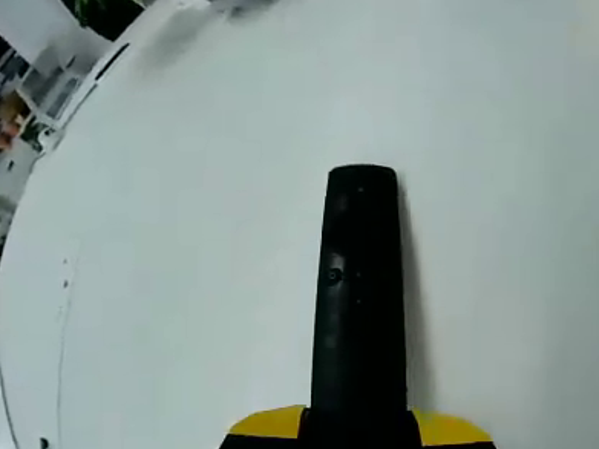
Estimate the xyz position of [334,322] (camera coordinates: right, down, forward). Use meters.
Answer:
(0.013, 0.038, 0.121)

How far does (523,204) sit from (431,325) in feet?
0.26

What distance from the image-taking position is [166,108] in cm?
34.1

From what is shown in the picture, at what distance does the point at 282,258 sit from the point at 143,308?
125mm

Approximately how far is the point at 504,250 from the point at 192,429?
208 mm

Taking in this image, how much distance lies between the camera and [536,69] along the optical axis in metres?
0.17

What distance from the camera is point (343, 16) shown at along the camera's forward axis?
0.28 meters

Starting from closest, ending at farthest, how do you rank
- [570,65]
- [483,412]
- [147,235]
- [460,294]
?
[483,412] → [460,294] → [570,65] → [147,235]

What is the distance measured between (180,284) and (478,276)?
0.614 ft

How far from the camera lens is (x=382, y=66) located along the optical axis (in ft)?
0.73

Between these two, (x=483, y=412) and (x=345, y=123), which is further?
(x=345, y=123)

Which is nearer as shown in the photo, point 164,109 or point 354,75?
point 354,75

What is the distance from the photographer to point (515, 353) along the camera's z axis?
113 mm

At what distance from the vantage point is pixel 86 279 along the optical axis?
28.0 centimetres

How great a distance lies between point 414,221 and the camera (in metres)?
0.16

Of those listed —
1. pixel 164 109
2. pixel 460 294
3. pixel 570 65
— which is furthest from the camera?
pixel 164 109

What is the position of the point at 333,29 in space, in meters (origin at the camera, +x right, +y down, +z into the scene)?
(0.024, -0.190, 0.274)

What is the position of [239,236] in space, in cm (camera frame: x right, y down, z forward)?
(-3.9, 0.8, 20.6)

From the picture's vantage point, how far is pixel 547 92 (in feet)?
0.51

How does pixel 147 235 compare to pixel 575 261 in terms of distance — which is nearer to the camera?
pixel 575 261

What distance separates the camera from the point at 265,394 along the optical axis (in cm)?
15.6

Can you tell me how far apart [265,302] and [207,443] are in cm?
9.7

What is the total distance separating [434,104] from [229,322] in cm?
18.7
